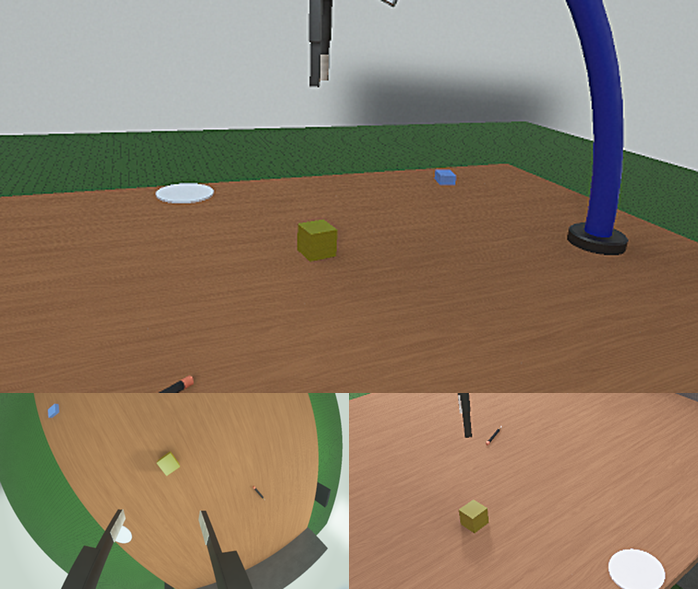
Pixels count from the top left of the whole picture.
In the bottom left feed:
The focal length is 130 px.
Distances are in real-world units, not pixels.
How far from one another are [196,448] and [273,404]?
0.341m

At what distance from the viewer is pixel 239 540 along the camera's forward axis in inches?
19.67

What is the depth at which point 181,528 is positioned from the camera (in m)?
0.448

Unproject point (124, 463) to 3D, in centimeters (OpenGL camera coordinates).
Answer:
(-14.6, 8.0, -34.1)

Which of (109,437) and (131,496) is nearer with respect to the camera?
(109,437)

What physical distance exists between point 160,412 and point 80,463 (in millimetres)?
300

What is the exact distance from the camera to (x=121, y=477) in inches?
14.12

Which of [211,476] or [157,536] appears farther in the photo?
[157,536]

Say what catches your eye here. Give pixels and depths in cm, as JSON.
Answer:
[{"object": "coaster", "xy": [123, 535], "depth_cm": 45.2}, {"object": "pencil", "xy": [258, 492], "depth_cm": 39.0}, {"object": "block", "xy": [168, 463], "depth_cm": 30.5}]

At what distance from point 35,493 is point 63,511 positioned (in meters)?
0.788

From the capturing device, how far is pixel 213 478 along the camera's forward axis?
37.1cm

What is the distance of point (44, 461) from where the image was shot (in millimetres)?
1010

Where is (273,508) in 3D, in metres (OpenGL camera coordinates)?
(0.439, -0.077, -0.437)

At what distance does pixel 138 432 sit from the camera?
0.307 m

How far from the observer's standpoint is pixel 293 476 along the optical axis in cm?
37.8

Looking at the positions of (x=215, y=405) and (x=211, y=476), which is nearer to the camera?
(x=215, y=405)

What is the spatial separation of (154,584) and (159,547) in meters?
2.479

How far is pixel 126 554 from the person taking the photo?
1694 mm
